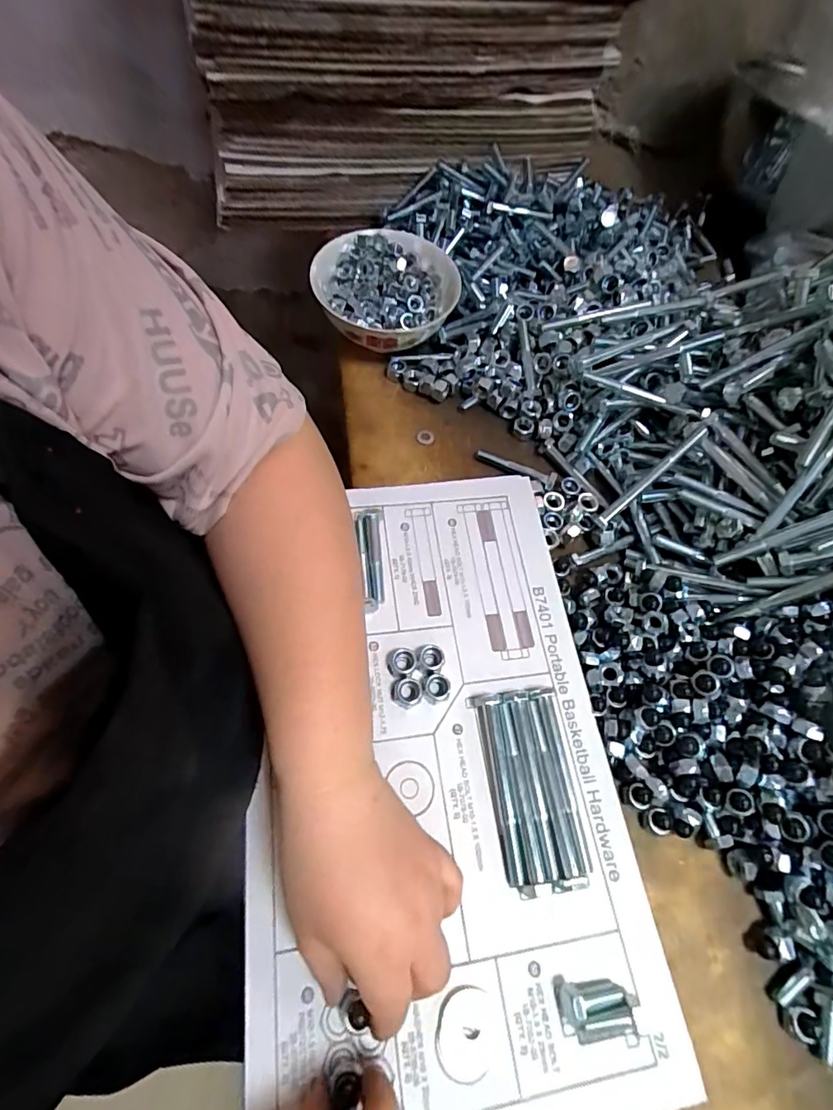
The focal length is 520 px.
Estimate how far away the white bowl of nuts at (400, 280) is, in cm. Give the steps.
Edges: (309, 284), (461, 284)
Real size ≈ 14.1 cm
Apparent size = 461 - 309 = 152 px
Depth = focal length * real size / apparent size = 520 * 14.1 / 152 = 48.2 cm
